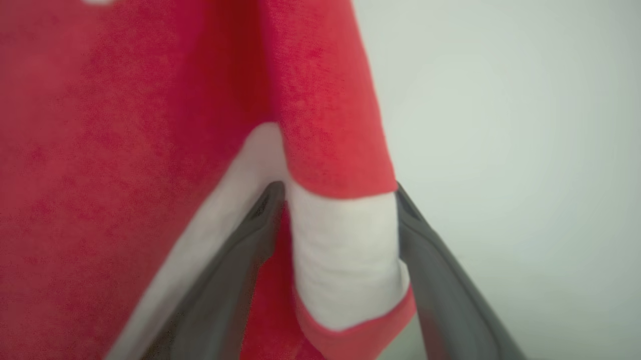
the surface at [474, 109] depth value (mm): 352
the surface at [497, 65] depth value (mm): 355
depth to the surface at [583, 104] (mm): 431
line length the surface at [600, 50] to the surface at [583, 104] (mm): 88
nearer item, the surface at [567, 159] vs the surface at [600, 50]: surface at [600, 50]
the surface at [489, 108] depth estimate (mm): 349
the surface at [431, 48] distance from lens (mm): 357
